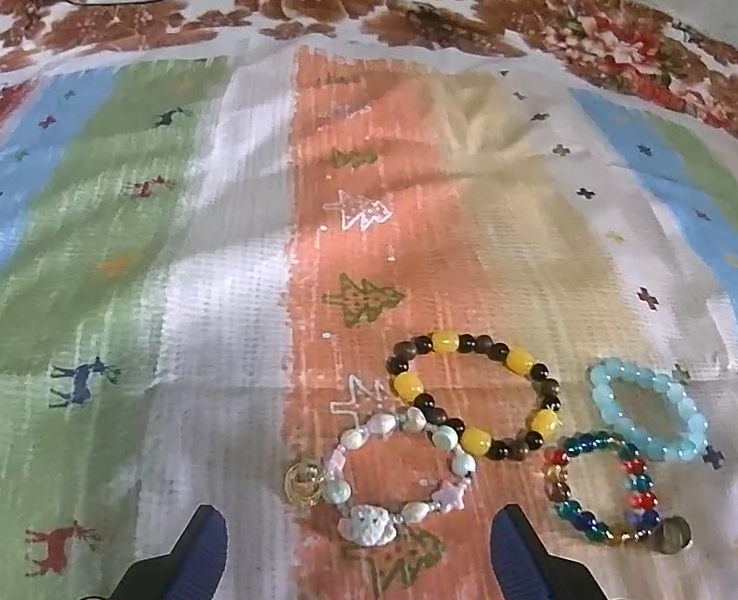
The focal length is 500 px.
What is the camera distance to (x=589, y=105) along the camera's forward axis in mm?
519

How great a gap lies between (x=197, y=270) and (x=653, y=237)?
33.0cm

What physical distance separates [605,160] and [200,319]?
385mm

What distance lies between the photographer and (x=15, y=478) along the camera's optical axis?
0.17 meters

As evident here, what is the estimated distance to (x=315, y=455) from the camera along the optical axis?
20.8 cm

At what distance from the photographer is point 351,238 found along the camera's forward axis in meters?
0.30

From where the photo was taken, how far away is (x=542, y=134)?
0.44 meters

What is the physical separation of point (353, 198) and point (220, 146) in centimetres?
11.4

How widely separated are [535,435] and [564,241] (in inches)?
6.36

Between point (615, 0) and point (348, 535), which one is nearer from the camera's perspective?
point (348, 535)

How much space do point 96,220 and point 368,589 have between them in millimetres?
272

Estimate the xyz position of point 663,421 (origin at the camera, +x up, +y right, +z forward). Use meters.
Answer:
(-0.061, 0.166, 0.242)

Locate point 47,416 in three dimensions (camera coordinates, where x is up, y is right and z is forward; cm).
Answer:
(-4.9, -15.2, 19.8)

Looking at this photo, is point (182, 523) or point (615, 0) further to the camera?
point (615, 0)

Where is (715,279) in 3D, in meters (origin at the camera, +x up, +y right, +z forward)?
(0.029, 0.275, 0.334)

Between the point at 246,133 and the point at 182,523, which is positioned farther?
the point at 246,133

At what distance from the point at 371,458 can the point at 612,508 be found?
0.395ft

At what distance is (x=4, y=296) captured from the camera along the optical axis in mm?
242

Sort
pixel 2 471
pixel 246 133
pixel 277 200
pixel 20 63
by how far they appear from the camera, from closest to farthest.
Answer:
pixel 2 471 → pixel 277 200 → pixel 246 133 → pixel 20 63

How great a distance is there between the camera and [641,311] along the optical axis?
295 millimetres

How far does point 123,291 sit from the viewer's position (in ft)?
0.83

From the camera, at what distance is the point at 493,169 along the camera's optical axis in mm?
381

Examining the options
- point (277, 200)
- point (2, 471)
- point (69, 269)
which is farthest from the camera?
point (277, 200)
